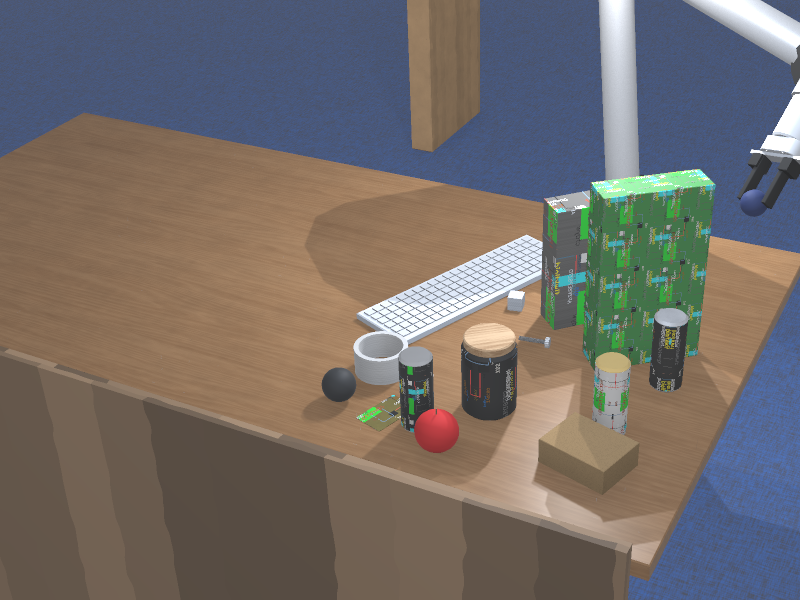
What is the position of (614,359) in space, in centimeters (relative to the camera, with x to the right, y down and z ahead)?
(32.3, 9.0, 184.2)

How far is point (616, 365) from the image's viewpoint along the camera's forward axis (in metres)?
1.83

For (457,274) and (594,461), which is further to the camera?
(457,274)

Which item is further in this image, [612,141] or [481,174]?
[481,174]

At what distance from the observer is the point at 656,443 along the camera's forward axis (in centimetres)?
187.9

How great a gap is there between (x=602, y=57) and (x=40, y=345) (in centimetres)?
115.1

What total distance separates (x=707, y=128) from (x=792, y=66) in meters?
2.70

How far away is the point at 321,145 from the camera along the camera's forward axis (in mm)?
4605

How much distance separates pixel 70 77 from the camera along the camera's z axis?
17.468 ft

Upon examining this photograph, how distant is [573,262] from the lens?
2103mm

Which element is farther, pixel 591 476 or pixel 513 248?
pixel 513 248

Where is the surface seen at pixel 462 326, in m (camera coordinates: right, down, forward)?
(0.112, 0.047, 2.185)

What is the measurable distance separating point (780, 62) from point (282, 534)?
406.9cm

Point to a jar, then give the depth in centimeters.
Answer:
[489,371], 188.8 centimeters

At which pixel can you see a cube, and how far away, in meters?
(516, 301), 2.212 meters

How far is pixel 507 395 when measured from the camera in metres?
1.92

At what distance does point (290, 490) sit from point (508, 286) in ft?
2.40

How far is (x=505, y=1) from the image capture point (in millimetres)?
6005

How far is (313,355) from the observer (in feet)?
6.97
